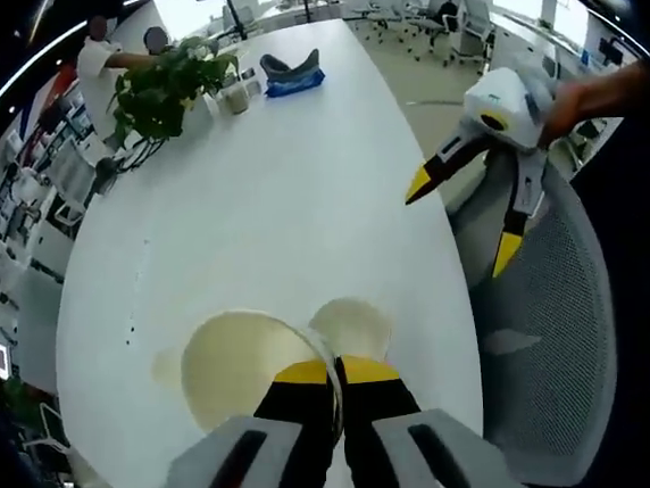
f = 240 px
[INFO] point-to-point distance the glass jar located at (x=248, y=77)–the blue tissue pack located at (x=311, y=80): 8 inches
